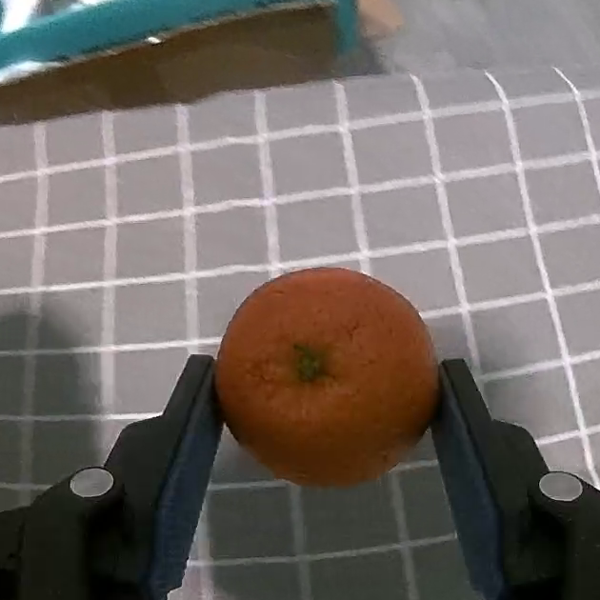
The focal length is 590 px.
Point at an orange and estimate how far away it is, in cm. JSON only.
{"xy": [327, 378], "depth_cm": 9.6}
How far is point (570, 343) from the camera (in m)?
0.239
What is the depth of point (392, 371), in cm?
9.8
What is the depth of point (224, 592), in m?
0.195
